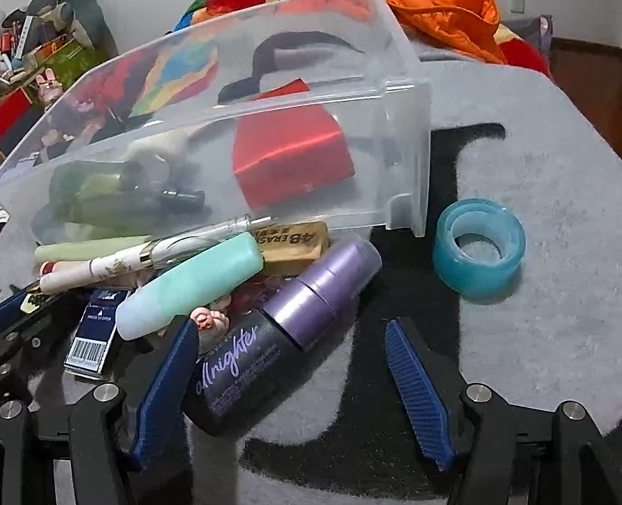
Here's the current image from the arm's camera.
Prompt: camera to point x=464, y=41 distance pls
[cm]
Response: 35.9 centimeters

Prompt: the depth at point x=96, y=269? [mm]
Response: 146 millimeters

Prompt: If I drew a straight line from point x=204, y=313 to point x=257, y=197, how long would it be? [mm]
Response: 52 millimeters

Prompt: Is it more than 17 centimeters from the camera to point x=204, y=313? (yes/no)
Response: no

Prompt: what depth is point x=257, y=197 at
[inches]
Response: 5.7 inches

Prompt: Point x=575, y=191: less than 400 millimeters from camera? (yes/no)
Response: yes

